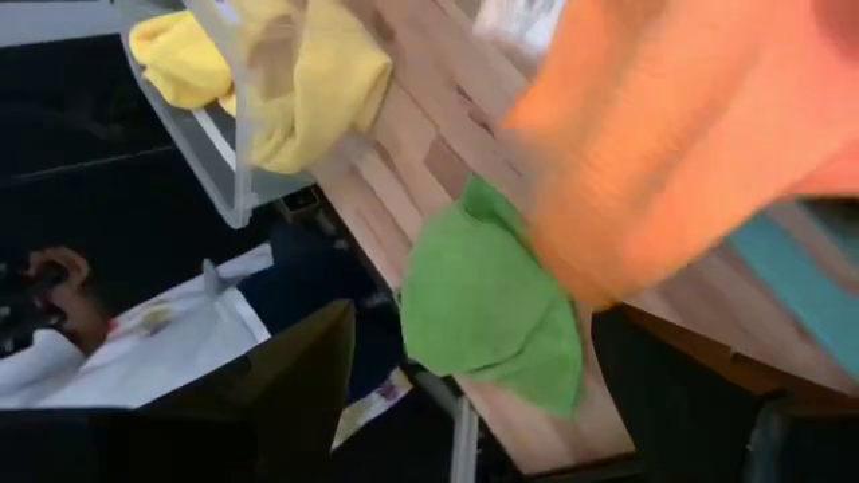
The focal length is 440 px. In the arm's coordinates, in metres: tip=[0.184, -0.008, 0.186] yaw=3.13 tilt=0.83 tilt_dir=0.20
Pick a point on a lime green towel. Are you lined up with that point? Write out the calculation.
Lime green towel: at (487, 310)
Spot straight below the gripper: (741, 148)
Offset right in the image: about -0.143 m
Offset up in the image: about -0.176 m
Image right, in the arm's axes = (cos(yaw), sin(yaw)) = (cos(3.13), sin(3.13)) = (-1.000, 0.012)
Image up, in the arm's axes = (-sin(yaw), cos(yaw)) = (-0.012, -1.000)
Move = offset right * image right + offset up * image up = -0.143 * (-1.000, 0.012) + (-0.176) * (-0.012, -1.000) = (0.145, 0.174) m
New position = tip + move = (0.184, -0.008) + (0.145, 0.174) = (0.329, 0.166) m
Length of the move = sqrt(0.145^2 + 0.174^2) = 0.226 m
Lined up (within 0.02 m)? 0.226 >= 0.02, so no
